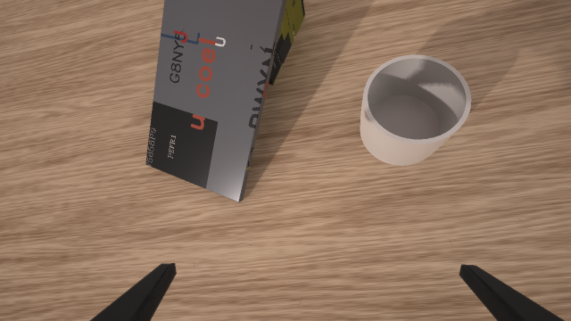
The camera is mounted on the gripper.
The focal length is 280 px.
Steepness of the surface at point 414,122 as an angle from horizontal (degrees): 0
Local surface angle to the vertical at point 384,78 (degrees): 1
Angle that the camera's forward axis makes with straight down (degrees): 21
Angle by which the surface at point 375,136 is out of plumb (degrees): 1
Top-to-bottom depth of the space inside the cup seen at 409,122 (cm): 4.0
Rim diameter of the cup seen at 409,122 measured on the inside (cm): 5.2
